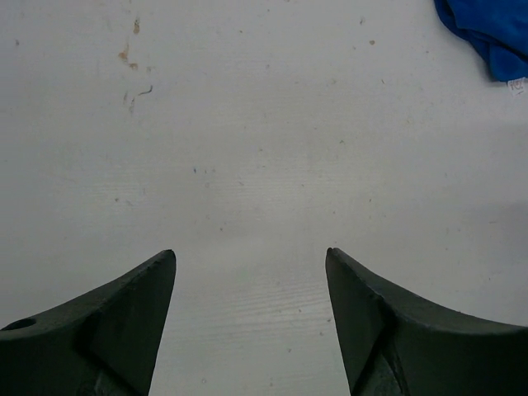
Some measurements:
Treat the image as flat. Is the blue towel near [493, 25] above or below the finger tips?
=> In the image, the blue towel near [493, 25] is above the finger tips.
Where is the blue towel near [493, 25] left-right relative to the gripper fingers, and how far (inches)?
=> About 10.3 in right.
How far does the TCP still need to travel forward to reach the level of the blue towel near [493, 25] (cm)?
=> Still 30.2 cm.
